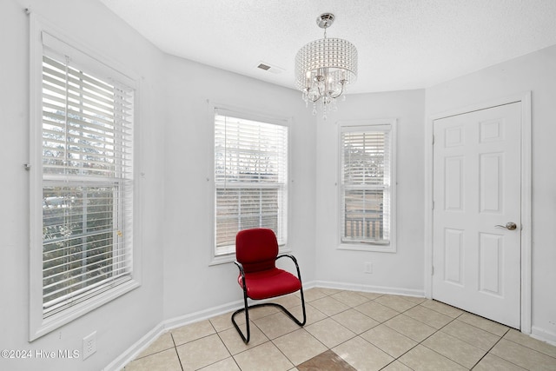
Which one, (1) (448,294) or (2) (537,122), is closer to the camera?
(2) (537,122)

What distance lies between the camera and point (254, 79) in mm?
2773

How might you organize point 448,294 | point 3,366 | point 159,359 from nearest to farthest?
point 3,366
point 159,359
point 448,294

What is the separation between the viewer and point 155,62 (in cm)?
216

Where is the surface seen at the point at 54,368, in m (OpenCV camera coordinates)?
(-1.27, 1.04, 1.35)

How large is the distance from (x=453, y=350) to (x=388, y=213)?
1.50m

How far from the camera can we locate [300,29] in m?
1.89

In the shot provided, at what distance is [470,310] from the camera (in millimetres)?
2602

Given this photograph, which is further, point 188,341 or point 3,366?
point 188,341

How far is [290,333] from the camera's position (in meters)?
2.22

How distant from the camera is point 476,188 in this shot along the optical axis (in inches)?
101

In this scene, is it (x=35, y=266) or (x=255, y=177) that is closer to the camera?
(x=35, y=266)

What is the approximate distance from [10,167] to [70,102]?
515 millimetres

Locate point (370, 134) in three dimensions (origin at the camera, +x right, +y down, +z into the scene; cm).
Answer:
(122, -68, 315)

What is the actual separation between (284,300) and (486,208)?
2425 mm

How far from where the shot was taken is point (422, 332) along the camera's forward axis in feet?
7.37

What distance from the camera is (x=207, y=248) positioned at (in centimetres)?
246

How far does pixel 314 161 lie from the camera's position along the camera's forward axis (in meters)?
3.25

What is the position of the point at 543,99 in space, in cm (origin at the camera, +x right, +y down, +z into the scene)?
(239, -77, 214)

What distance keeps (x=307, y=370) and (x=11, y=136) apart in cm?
229

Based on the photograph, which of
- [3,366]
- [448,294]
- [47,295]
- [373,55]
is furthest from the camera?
[448,294]

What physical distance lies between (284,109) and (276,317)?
2.39 m

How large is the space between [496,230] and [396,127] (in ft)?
5.03
